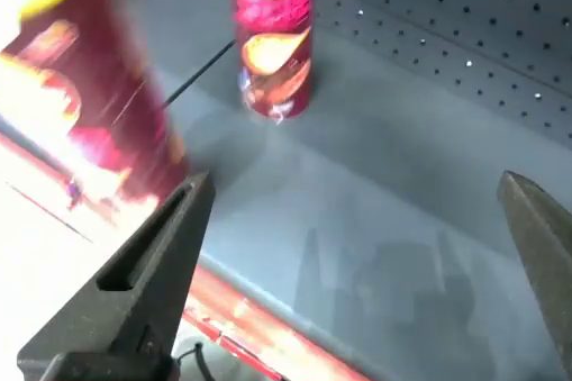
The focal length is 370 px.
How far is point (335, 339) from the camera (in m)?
0.275
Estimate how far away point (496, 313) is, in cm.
29.5
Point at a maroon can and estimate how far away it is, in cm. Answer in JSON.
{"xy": [273, 16], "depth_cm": 26.3}
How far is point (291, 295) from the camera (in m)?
0.288
